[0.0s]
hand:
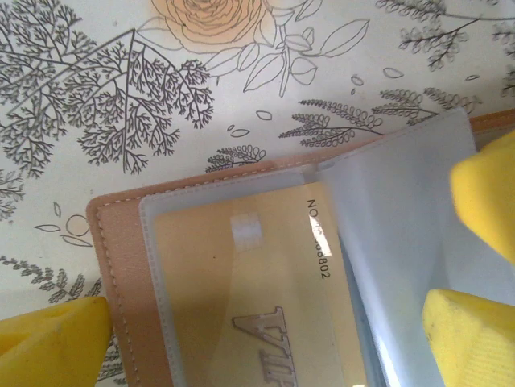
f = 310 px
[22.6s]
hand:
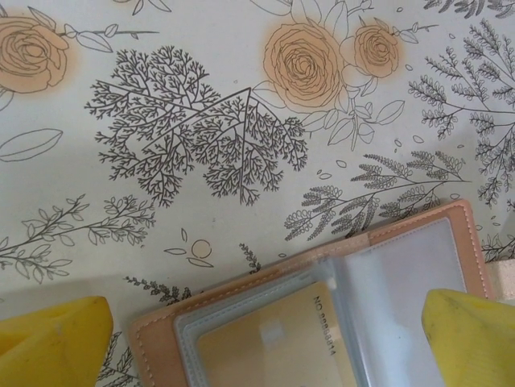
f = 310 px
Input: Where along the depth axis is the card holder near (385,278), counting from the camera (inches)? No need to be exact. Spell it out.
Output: Five inches
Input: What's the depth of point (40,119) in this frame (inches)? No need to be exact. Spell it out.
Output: Four inches
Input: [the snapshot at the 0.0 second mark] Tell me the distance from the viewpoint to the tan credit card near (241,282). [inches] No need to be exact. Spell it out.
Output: Four inches
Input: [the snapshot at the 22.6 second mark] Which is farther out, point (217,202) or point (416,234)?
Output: Point (416,234)
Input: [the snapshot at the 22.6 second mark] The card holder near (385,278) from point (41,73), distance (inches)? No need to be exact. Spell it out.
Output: Six inches
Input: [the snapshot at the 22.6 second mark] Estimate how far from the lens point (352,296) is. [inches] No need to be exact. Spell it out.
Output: Five inches
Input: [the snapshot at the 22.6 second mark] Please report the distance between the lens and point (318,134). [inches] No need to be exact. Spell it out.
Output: Five inches
